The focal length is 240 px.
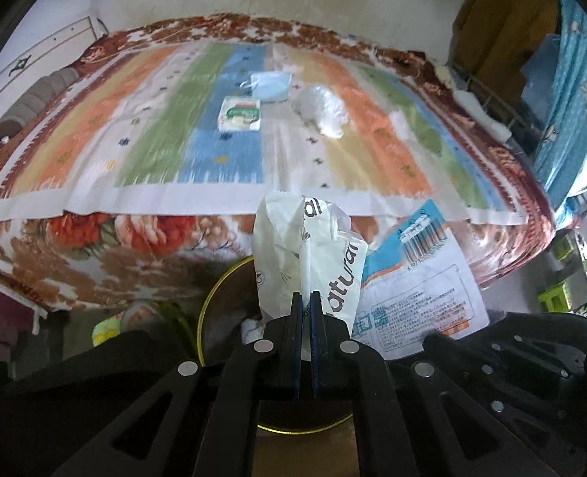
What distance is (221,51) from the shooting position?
607 millimetres

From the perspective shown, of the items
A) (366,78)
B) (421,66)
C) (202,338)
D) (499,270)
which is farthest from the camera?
(421,66)

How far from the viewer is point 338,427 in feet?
0.80

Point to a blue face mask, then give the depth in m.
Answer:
(271, 86), 0.410 m

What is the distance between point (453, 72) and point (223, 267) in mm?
1519

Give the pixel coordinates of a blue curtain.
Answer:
[575,100]

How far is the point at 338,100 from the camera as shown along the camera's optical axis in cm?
38.9

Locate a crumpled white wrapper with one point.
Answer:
(302, 241)

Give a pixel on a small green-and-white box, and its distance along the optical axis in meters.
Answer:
(240, 114), 0.353 meters

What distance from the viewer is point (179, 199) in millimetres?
272

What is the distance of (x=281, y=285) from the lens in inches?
6.15

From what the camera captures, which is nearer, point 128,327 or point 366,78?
point 128,327

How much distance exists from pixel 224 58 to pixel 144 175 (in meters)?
0.55

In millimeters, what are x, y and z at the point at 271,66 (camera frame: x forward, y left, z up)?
(559, 69, 488)

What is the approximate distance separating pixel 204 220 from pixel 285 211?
0.15 m

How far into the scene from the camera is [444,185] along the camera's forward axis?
407mm

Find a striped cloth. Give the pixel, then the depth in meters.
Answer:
[151, 139], 0.322 meters

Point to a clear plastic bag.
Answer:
(320, 108)

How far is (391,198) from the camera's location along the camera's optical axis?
13.58 inches

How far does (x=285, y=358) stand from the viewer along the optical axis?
0.243 feet

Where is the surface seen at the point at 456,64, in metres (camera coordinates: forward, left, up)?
(0.885, -0.933, 1.031)

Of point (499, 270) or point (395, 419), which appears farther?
point (499, 270)

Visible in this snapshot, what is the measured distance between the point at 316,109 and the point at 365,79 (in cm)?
46.9
